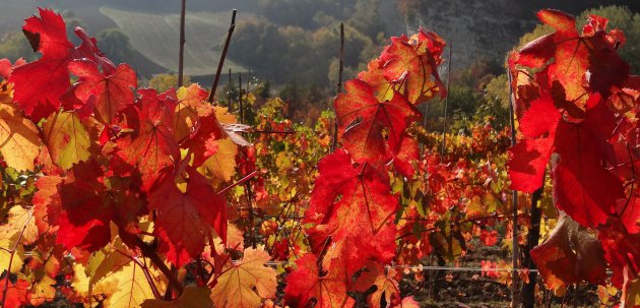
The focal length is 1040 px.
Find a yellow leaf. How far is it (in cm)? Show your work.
Pixel: (66, 139)
Edges: (57, 113), (75, 163)
Size in pixels = sqrt((75 - 57)**2 + (163 - 113)**2) = 53 px
Real size ~ 8.3 cm
Distance from the camera = focal length * real size / size in pixels = 1040 * 8.3 / 53 = 162.9 cm
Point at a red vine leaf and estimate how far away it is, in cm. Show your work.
Pixel: (187, 217)
Edges: (181, 263), (192, 168)
Size in pixels = sqrt((192 - 181)**2 + (263 - 168)**2) = 96 px
Real size ~ 13.5 cm
Distance from the camera = focal length * real size / size in pixels = 1040 * 13.5 / 96 = 146.2 cm
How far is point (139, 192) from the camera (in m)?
1.52
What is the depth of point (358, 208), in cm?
166.5
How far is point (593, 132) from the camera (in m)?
1.47
